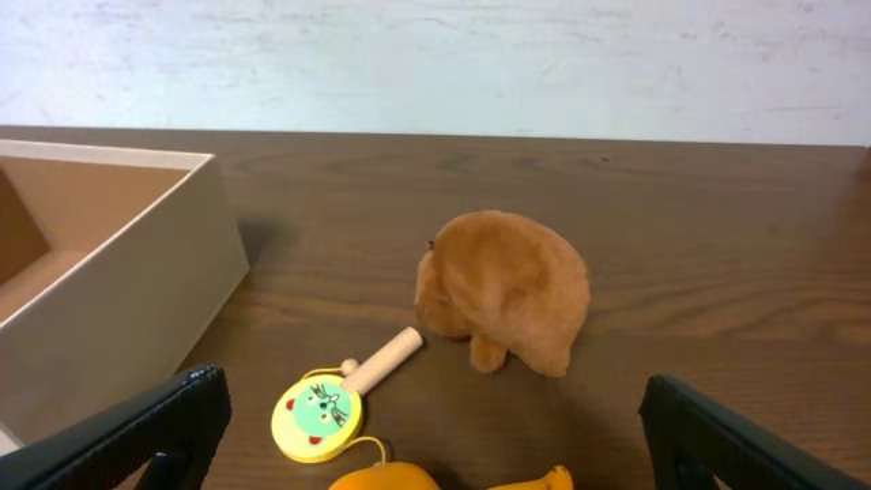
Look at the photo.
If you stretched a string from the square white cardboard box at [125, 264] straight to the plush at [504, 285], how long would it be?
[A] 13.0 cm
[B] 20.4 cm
[B]
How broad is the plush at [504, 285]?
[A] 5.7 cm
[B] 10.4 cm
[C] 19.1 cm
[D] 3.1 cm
[B]
